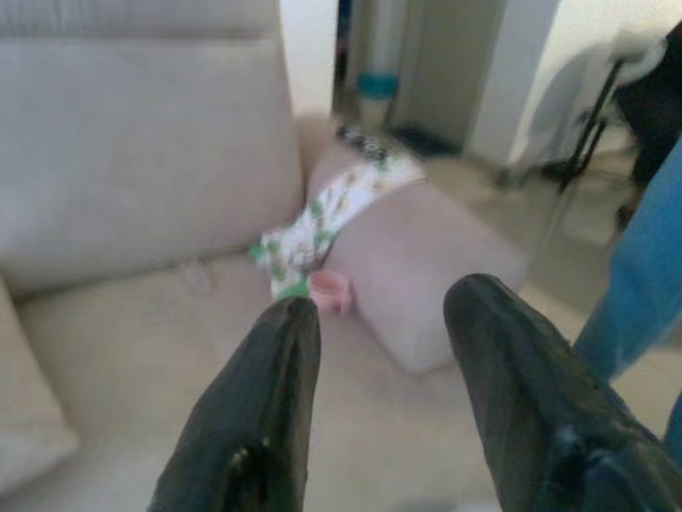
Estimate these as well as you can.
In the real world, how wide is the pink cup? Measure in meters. 0.074 meters
